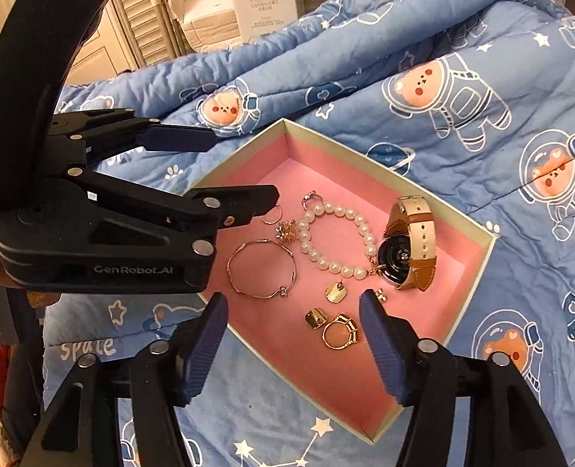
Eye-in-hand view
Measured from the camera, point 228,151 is 267 millimeters away.
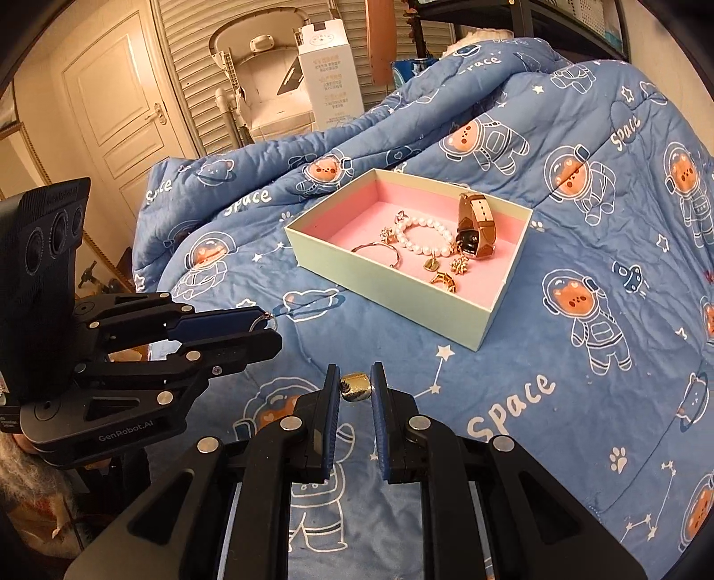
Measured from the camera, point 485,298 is 222 millimeters away.
